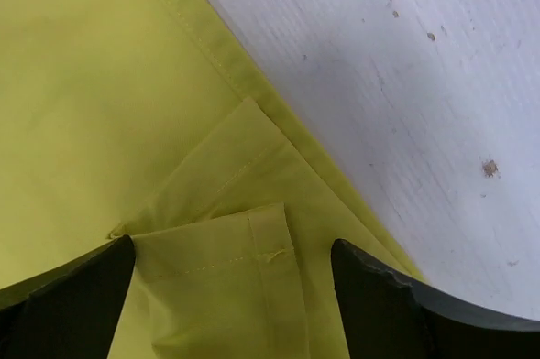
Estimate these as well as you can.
**Which way is the cloth located at column 94, row 86 from the fingertips, left or right, and how far?**
0.058m left, more or less.

**From where this photo was taken, how far away is the cloth located at column 94, row 86?**
0.150m from the camera.

